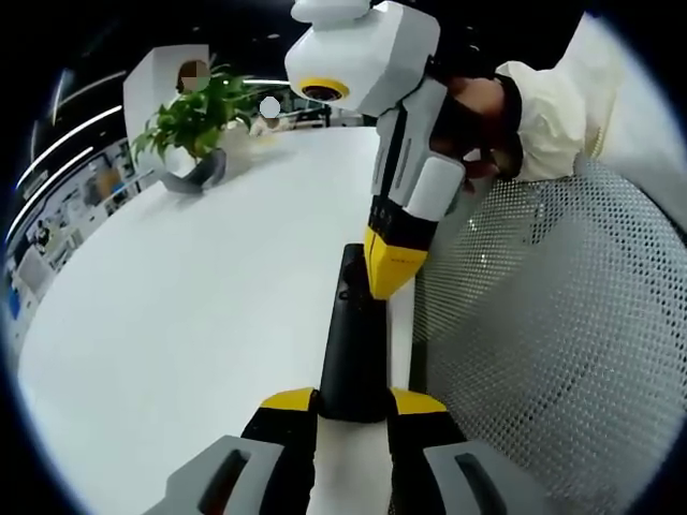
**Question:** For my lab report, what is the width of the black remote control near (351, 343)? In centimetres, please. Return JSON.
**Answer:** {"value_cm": 3.8}

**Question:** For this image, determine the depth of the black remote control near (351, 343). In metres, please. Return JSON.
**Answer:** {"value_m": 0.136}

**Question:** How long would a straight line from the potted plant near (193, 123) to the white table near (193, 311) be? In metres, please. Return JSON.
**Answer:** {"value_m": 0.491}

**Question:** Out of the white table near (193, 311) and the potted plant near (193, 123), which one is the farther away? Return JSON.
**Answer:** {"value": "potted plant"}

